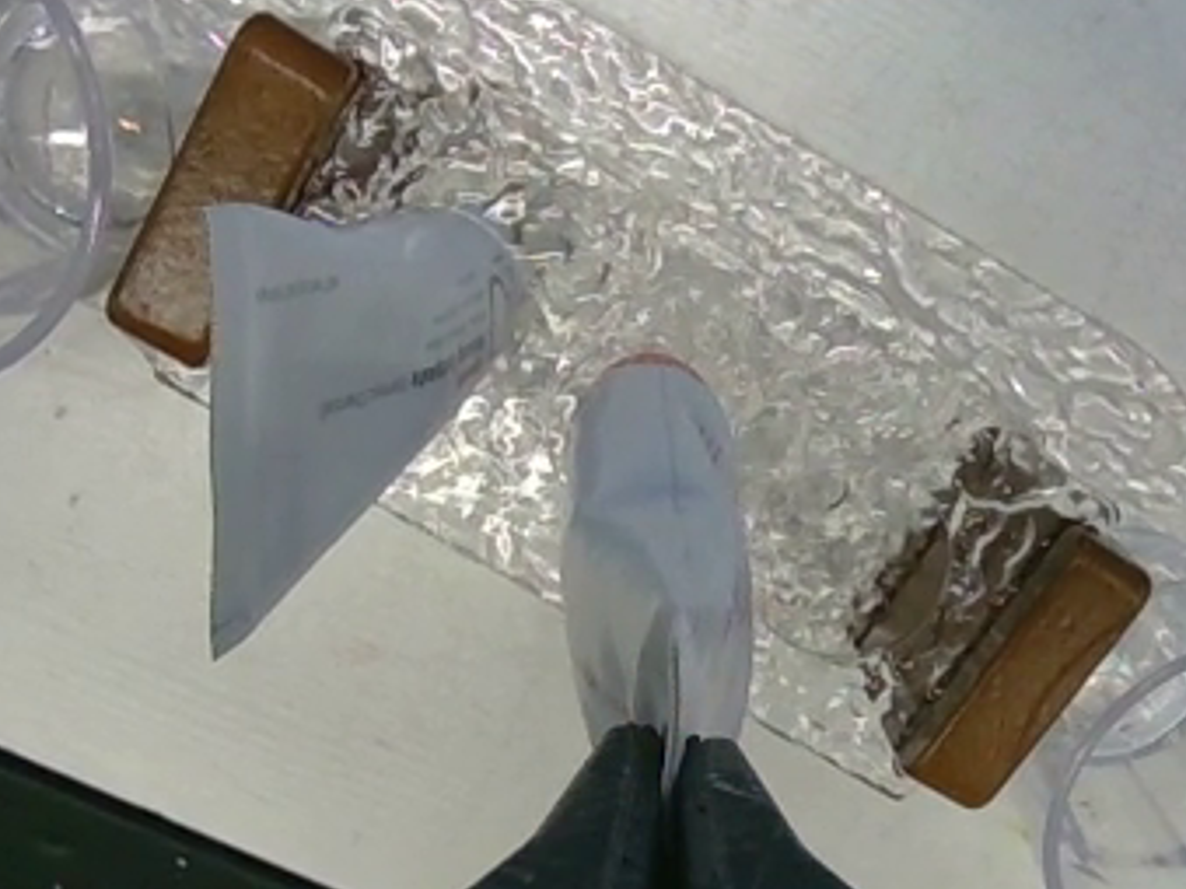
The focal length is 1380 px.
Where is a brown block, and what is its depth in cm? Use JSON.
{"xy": [274, 103], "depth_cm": 22.4}
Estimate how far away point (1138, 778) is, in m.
0.34
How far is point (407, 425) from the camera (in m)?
0.20
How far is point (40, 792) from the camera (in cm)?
35.9
